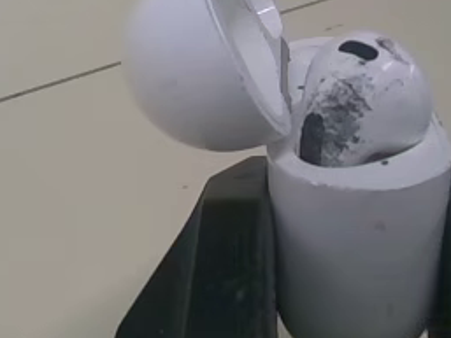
Going sideways from the right border of the picture to the lid at (206, 60), would the path cross the white earbud at (365, 107)'s horizontal position? -> yes
If the white earbud at (365, 107) and the lid at (206, 60) were packed into a tray keeping their left-to-right order from the photo, which end would the white earbud at (365, 107) go in, right or left? -> right
